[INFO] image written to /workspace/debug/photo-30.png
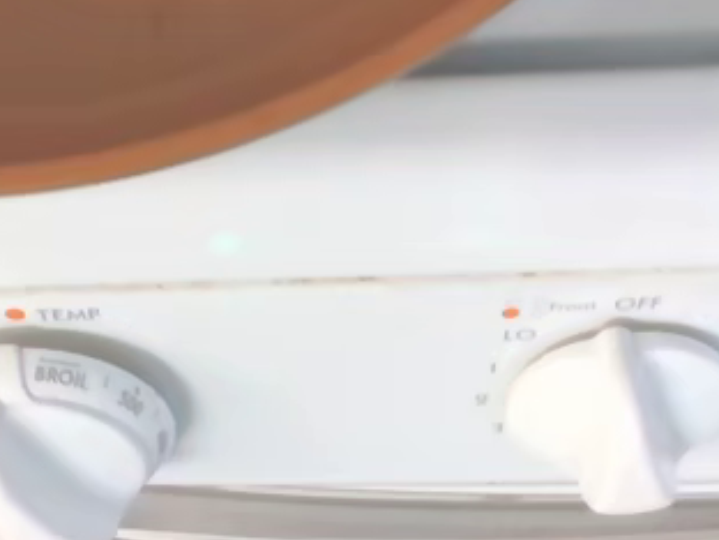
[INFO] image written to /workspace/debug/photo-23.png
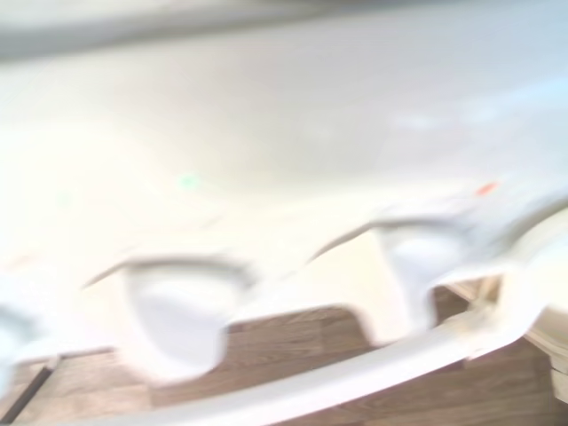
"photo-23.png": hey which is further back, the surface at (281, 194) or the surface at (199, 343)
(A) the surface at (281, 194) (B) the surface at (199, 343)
B
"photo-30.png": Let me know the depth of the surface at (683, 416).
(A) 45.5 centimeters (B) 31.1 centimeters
B
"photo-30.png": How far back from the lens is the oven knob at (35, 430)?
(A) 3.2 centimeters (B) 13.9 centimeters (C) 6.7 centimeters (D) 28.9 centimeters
D
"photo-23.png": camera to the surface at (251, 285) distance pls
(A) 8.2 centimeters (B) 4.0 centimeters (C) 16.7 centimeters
C
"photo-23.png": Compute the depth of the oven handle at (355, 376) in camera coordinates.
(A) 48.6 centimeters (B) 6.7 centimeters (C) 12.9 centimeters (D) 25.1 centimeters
D
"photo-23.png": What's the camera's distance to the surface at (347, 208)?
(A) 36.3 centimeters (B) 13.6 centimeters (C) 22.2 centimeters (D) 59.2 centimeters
B
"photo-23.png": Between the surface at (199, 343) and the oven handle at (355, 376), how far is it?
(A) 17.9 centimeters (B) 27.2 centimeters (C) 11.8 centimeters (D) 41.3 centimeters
C
